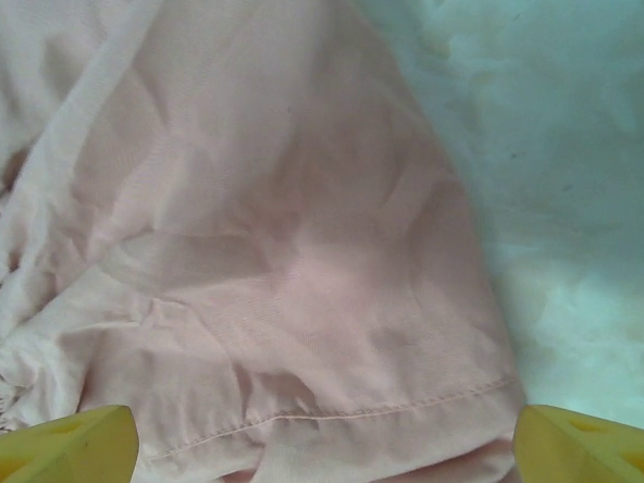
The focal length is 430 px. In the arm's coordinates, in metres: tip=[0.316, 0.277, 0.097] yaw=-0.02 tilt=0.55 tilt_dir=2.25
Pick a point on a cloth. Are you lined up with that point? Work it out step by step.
Cloth: at (227, 244)
Going straight down, the gripper lands at: (392, 354)
Offset right in the picture ≈ -0.067 m
Offset up in the picture ≈ 0.041 m
Picture right, in the arm's axes = (cos(yaw), sin(yaw)) = (cos(-0.02), sin(-0.02)) = (1.000, -0.020)
Picture up, in the arm's axes = (-sin(yaw), cos(yaw)) = (0.020, 1.000)
Move = offset right × picture right + offset up × picture up = -0.067 × (1.000, -0.020) + 0.041 × (0.020, 1.000) = (-0.066, 0.042) m
Target = tip + move = (0.316, 0.277) + (-0.066, 0.042) = (0.250, 0.319) m
Distance to move = √((-0.066)² + 0.042²) = 0.078 m
Lined up (within 0.02 m)? 0.078 ≥ 0.02, so no
